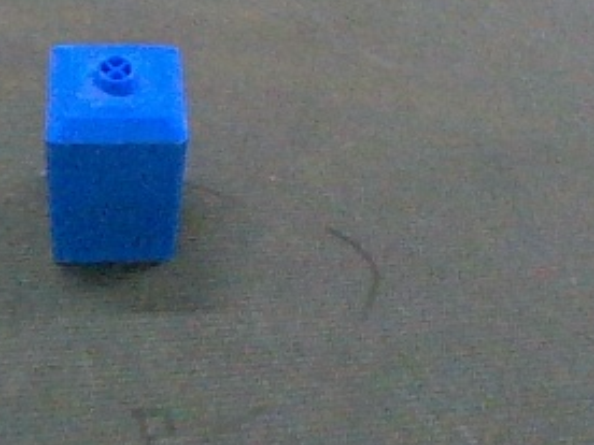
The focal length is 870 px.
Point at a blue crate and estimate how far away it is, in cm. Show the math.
Position in the image: (115, 115)
Edge pixels: (48, 153), (186, 153)
Span in the image = 186 - 48 = 138 px
Physical span ~ 4.3 cm
Distance = focal length * physical span / span in the image = 870 * 4.3 / 138 = 27.1 cm
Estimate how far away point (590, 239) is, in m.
0.34
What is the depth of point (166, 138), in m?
0.27
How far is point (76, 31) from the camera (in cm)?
40.9
